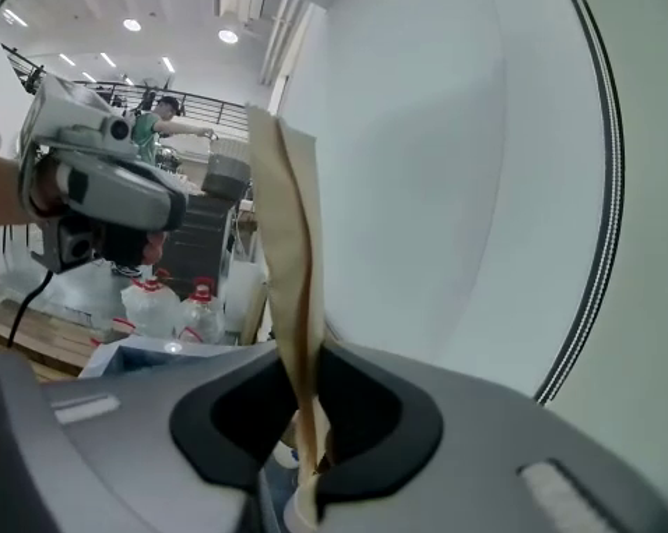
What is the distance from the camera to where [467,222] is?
0.758 feet

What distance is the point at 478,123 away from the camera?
20.7 centimetres

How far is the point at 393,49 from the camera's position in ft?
1.114

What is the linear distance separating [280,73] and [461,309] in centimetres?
691.1

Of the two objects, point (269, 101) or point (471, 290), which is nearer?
point (471, 290)

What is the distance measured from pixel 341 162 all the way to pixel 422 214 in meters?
0.333

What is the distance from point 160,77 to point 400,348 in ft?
30.497

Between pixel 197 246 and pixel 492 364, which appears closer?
pixel 492 364

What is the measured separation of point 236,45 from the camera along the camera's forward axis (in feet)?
12.903

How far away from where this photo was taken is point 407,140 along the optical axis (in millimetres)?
321

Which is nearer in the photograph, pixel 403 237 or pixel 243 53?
pixel 403 237

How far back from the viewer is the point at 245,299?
4.225ft

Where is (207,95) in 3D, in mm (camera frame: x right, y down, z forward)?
(-3898, -5255, 4540)

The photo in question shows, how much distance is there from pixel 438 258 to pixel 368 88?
0.480 m

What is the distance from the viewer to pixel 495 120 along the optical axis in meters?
0.186

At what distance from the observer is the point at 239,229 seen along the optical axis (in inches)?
74.39

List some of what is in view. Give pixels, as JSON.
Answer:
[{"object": "tan paper pack", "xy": [288, 263]}]

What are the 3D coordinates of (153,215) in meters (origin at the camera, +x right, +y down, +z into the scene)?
(-0.097, -0.025, 0.088)
